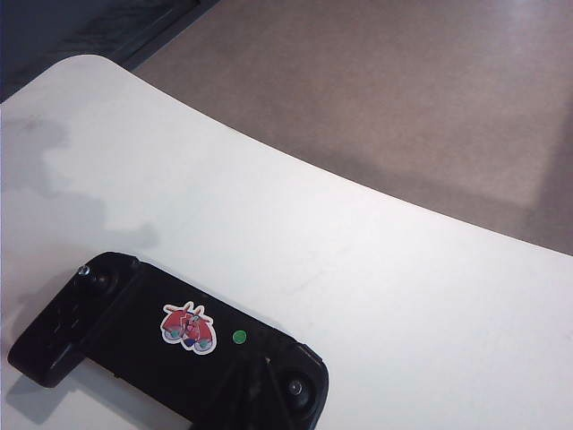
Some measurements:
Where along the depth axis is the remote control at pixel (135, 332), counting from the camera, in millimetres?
301 mm, roughly.
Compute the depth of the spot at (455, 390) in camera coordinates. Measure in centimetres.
Around 30.6 cm.
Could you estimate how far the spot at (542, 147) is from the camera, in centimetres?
It's 140.8 cm away.
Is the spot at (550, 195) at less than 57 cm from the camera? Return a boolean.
False
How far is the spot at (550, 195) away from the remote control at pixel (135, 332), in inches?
It comes to 54.0 in.
